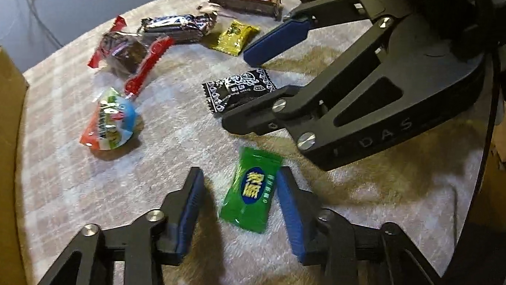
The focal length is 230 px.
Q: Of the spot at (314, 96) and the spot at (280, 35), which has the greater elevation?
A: spot at (314, 96)
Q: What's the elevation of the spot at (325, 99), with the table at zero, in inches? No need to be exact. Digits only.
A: 2
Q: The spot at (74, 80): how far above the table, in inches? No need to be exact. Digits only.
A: 0
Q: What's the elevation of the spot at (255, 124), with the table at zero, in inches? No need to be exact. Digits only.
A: 1
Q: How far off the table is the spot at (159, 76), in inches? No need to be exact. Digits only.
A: 0
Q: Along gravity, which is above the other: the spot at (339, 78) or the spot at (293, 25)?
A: spot at (339, 78)
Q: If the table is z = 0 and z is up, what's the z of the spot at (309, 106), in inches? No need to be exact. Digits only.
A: 2
